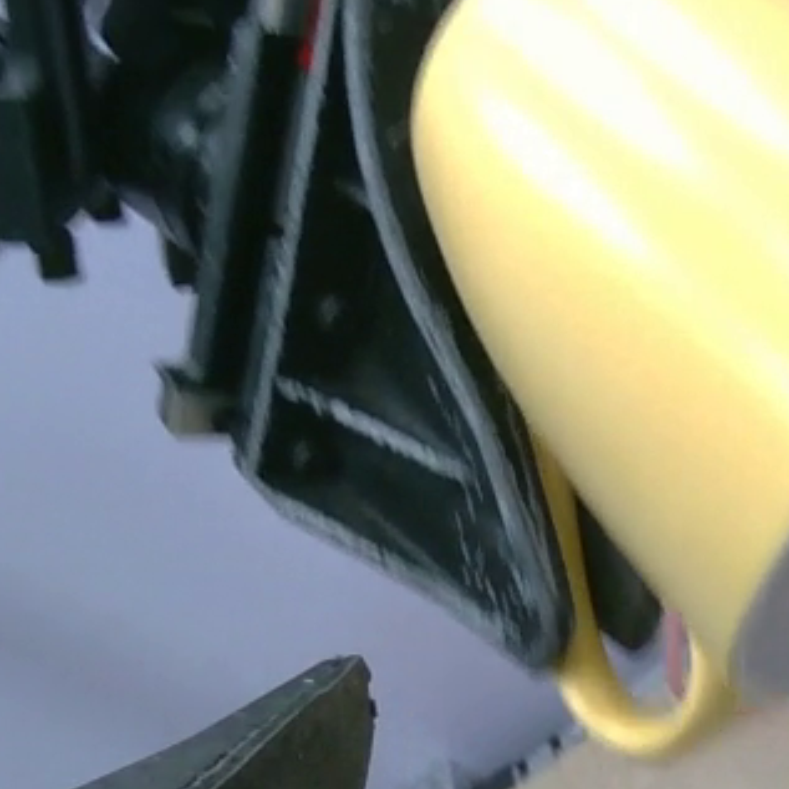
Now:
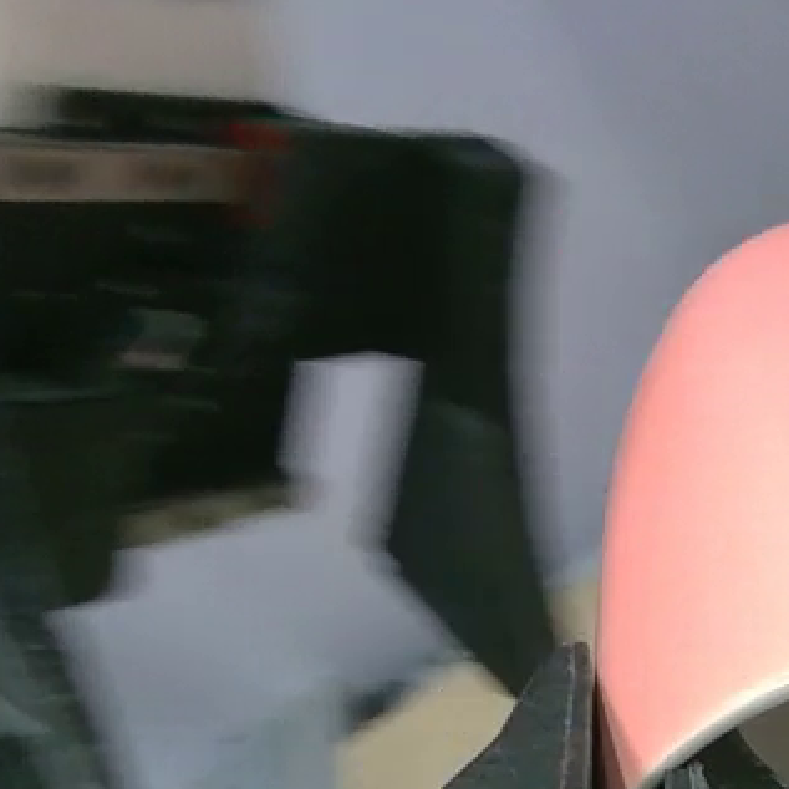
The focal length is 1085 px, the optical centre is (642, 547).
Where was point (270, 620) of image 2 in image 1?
[392, 705]
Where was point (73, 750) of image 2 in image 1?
moved
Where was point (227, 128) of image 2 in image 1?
moved
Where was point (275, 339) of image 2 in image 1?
moved
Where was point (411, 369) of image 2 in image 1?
hidden
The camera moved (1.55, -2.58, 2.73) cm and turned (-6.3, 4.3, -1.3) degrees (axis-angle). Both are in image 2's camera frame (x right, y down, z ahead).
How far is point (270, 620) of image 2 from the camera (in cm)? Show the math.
Same point in image 1: (392, 705)
Lens distortion: small
Without the rotation = (392, 705) rotated by (6.3, -4.3, 1.3) degrees = (305, 580)
Disparity in y = 580 − 620 = -40 px
Pixels from centre = 580 − 547 = 33 px
Depth = (focal length × move down − pixels from centre × move ahead) / disparity = (1085 × (-2.58) − 33 × 2.73) / (-40) = (-2799.3 − 90.09) / (-40) = -2889.39 / (-40) = 72.2 cm
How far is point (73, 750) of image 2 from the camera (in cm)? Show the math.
Same point in image 1: it moved, so can't triangulate
Depth ≈ 15.9 cm
